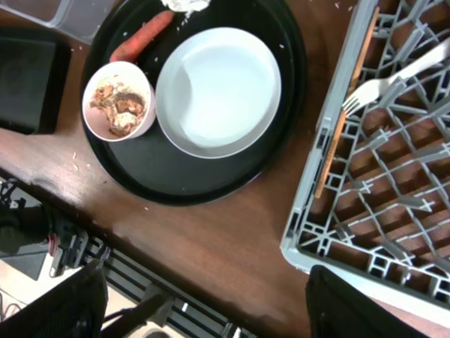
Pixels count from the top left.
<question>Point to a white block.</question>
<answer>I can't spot any white block.</answer>
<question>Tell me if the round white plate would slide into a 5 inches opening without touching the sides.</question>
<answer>No</answer>
